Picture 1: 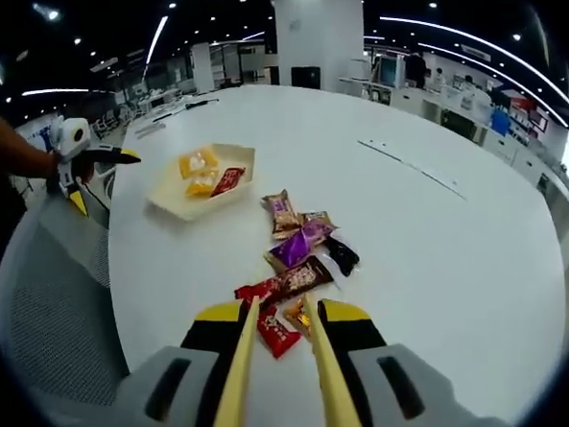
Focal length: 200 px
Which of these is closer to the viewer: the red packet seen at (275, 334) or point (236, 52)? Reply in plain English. The red packet seen at (275, 334), by the look of it.
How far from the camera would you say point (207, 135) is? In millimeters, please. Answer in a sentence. It's about 558 mm away.
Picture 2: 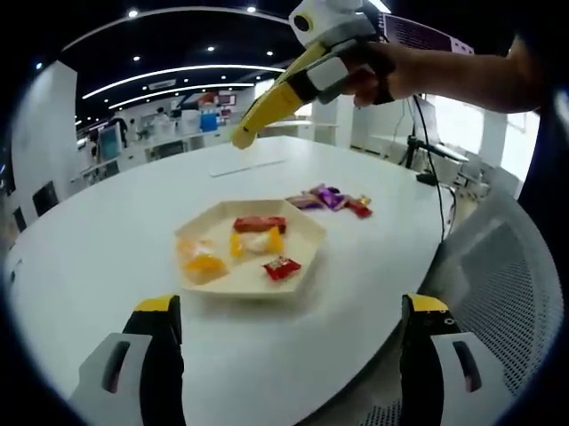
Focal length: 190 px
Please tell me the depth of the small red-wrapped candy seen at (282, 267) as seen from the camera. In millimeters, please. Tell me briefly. Approximately 216 mm.
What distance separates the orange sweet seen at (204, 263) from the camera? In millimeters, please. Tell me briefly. 204 mm or so.
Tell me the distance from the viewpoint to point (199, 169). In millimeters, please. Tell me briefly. Estimated at 625 mm.
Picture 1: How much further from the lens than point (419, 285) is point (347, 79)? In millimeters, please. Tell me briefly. About 1943 mm.
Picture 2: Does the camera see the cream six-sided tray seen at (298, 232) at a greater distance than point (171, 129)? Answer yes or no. no
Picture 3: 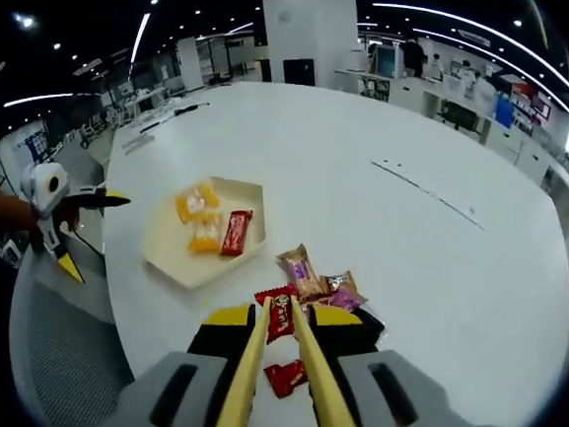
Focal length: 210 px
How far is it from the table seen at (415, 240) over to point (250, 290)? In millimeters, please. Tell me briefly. Around 253 mm.
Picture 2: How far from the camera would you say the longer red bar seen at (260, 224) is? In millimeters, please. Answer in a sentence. It's 296 mm away.
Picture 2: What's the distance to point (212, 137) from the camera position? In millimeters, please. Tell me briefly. 2124 mm or so.
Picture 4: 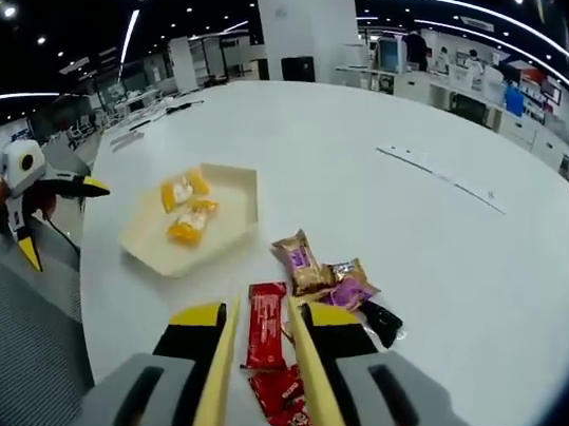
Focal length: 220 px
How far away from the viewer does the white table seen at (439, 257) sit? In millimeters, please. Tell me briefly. About 211 mm.
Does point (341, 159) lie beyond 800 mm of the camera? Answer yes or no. no
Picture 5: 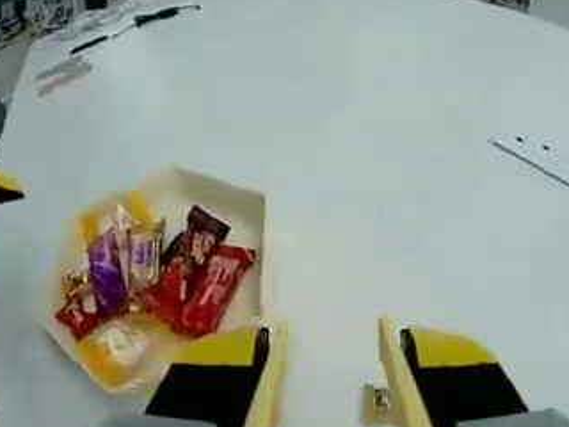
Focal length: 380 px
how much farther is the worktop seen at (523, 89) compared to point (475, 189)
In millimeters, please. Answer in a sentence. The gap is 123 mm.
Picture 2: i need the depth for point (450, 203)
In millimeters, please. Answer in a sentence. I'd say 436 mm.
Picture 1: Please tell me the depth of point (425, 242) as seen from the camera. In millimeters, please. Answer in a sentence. It's 225 mm away.
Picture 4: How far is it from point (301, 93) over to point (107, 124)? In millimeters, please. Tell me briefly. ~6022 mm
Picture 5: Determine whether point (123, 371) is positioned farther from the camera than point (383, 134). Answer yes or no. no
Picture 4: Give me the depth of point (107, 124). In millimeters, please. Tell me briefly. Close to 4159 mm.
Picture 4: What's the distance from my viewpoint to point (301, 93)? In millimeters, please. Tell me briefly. Looks like 905 mm.
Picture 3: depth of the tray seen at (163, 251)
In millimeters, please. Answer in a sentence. The tray seen at (163, 251) sits about 287 mm away.
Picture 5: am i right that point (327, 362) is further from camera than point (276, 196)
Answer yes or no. no
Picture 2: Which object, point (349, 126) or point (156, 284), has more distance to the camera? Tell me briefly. Point (349, 126), by depth.
